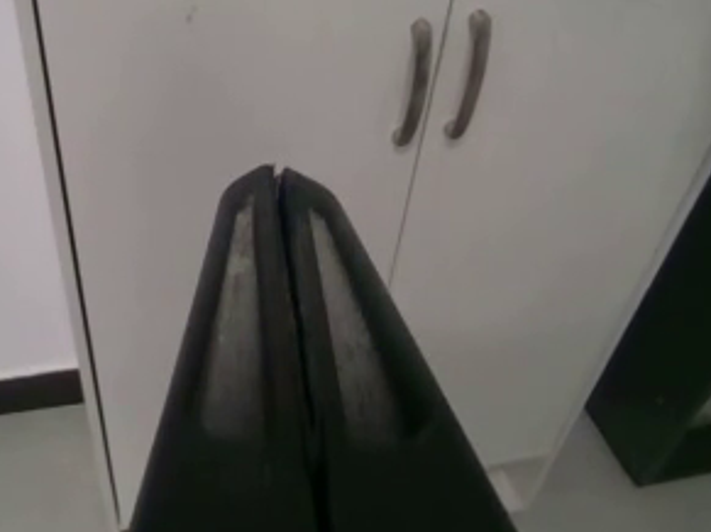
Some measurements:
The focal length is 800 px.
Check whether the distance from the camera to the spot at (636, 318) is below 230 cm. Yes
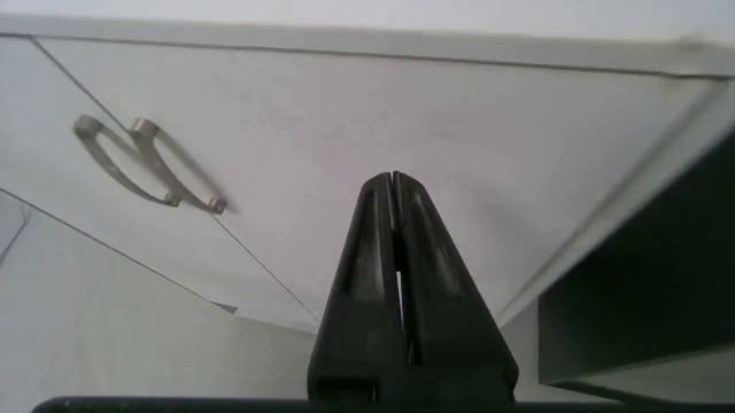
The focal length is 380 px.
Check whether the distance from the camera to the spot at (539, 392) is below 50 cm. No
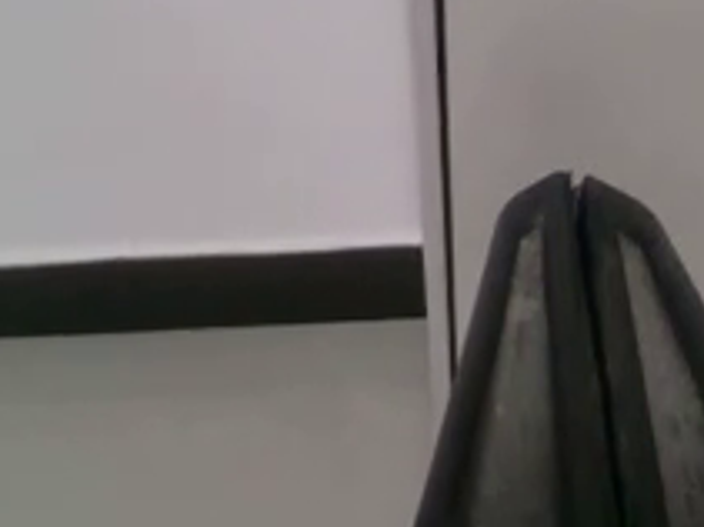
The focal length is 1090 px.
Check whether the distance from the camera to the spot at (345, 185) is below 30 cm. No
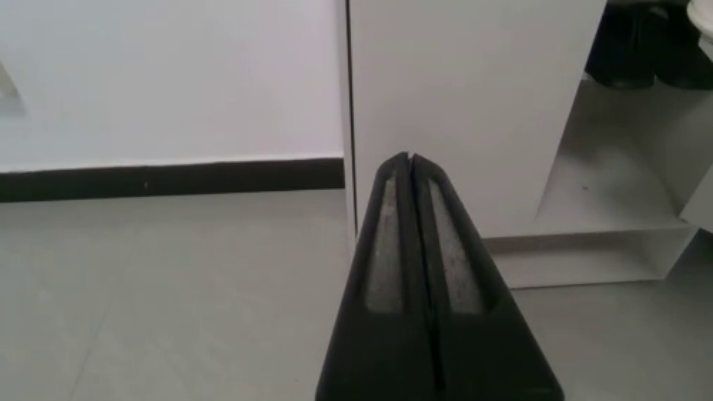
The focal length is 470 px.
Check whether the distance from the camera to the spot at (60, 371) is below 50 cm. No
